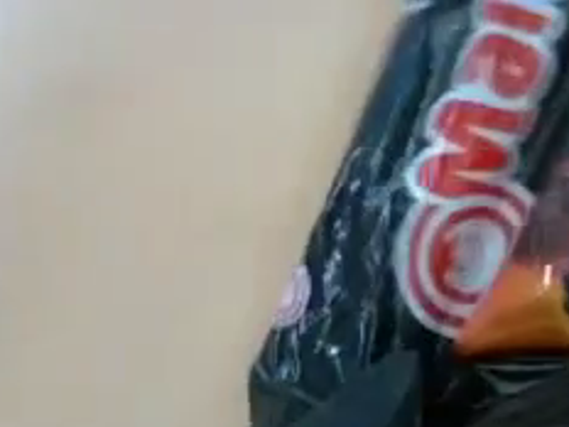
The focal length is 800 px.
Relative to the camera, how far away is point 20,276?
5.97 inches

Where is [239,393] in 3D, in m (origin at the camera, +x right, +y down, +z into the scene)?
(-0.007, 0.028, 0.127)

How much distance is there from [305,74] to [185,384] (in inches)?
2.19

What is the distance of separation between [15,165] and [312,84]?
5.9 cm

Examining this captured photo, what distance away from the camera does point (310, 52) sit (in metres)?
0.14

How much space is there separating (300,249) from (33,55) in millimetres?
72

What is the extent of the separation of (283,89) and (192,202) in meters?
0.03

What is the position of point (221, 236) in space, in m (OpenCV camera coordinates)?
(-0.010, 0.004, 0.138)

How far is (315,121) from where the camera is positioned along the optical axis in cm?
13.8

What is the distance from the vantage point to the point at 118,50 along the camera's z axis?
160 millimetres

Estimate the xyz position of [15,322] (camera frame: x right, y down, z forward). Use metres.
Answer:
(-0.045, 0.019, 0.149)

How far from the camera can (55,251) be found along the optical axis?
151 mm

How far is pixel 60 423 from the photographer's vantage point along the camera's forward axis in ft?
0.46

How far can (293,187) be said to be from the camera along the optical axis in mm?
135

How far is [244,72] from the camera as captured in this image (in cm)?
14.7

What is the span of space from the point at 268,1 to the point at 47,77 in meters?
0.05

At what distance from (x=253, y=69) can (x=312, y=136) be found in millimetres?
18

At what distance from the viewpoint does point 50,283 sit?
0.15 meters
